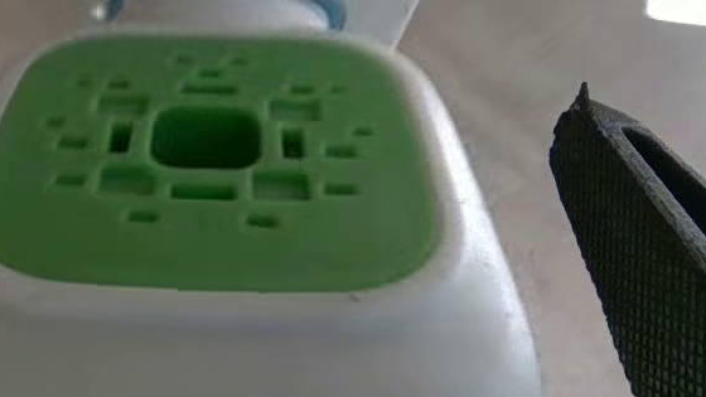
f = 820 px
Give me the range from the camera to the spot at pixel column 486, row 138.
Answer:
Roughly 15.7 centimetres
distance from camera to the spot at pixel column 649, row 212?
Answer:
Roughly 12.3 centimetres
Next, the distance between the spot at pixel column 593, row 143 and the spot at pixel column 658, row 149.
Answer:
Roughly 0.9 centimetres
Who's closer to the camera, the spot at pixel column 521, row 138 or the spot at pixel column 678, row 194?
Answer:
The spot at pixel column 678, row 194
